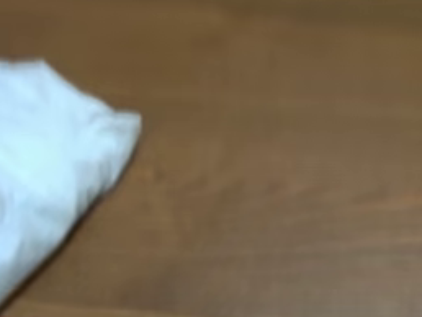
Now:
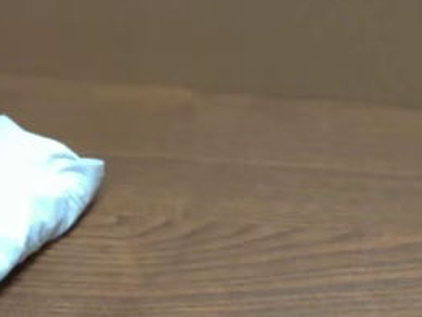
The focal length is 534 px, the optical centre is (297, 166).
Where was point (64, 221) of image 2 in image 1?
[108, 180]
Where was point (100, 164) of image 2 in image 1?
[137, 120]
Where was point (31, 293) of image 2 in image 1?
[86, 253]
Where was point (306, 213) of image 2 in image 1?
[333, 167]
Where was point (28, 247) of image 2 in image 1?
[79, 211]
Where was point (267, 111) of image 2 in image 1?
[298, 42]
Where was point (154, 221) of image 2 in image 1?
[189, 176]
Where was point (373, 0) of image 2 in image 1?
out of view
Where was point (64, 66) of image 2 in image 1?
out of view
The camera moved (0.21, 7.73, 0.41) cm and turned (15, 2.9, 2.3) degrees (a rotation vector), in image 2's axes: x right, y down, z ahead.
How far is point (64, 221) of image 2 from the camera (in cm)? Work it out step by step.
Match in image 1: (108, 180)
Lens distortion: small
With the camera's turn undone = (108, 180) rotated by (-15, -2.9, -2.3) degrees = (71, 335)
Parallax in y = 335 − 221 = 114 px
Pixels from centre = 335 − 166 = 169 px
Depth = (focal length × move down − pixels from centre × move ahead) ÷ parallax = (534 × 7.73 − 169 × 0.41) ÷ 114 = (4127.82 − 69.29) ÷ 114 = 4058.53 ÷ 114 = 35.6 cm
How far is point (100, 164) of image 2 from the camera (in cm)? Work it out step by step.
Match in image 1: (137, 120)
Lens distortion: small
With the camera's turn undone = (137, 120) rotated by (-15, -2.9, -2.3) degrees = (106, 269)
Parallax in y = 269 − 164 = 105 px
Pixels from centre = 269 − 166 = 103 px
Depth = (focal length × move down − pixels from centre × move ahead) ÷ parallax = (534 × 7.73 − 103 × 0.41) ÷ 105 = (4127.82 − 42.23) ÷ 105 = 4085.59 ÷ 105 = 38.9 cm
